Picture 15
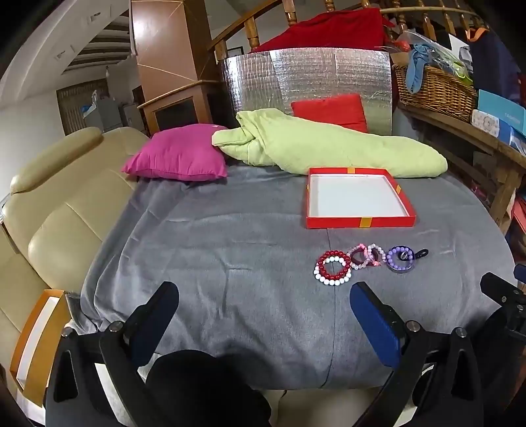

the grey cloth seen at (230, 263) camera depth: 15.7 inches
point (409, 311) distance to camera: 9.7 inches
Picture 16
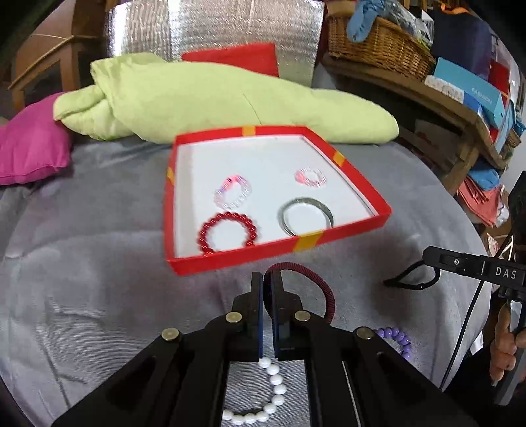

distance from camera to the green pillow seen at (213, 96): 11.9 inches
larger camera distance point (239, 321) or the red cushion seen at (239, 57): the red cushion seen at (239, 57)
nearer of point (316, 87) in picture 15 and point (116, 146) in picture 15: point (116, 146) in picture 15
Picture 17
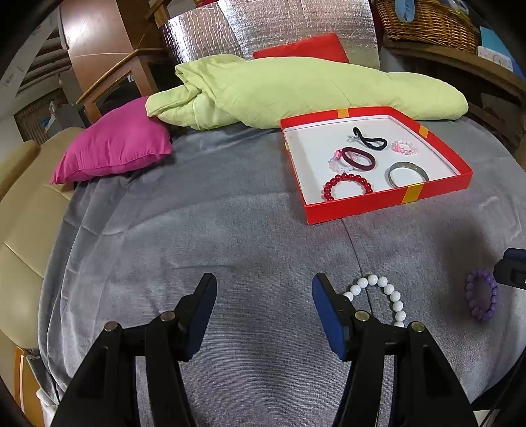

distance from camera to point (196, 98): 14.8 inches
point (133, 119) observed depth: 15.6 inches
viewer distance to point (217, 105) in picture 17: 14.2 inches
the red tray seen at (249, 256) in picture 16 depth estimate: 7.3 inches
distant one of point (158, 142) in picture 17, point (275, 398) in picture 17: point (158, 142) in picture 17
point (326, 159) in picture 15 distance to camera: 23.5 inches
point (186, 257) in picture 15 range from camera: 17.1 inches
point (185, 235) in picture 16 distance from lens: 8.2 inches
